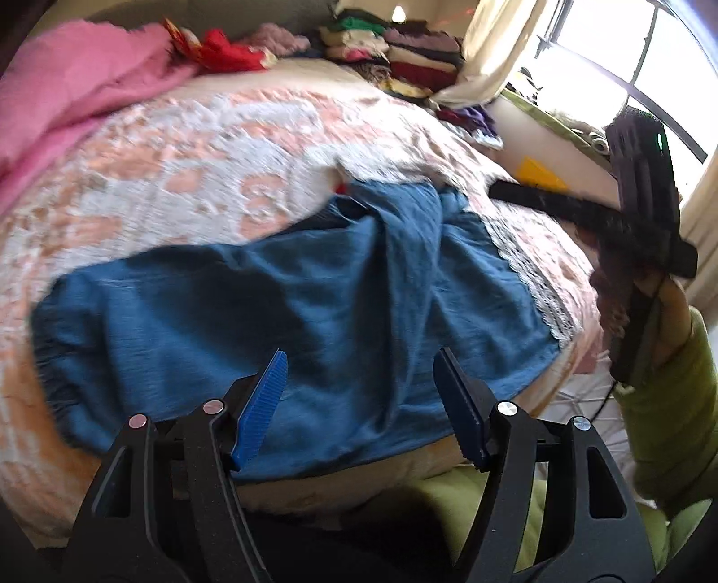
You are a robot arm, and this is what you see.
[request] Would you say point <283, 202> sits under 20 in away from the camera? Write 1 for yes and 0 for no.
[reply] 1
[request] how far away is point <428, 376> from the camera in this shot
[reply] 7.4 in.
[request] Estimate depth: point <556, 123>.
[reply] 45.3 in.
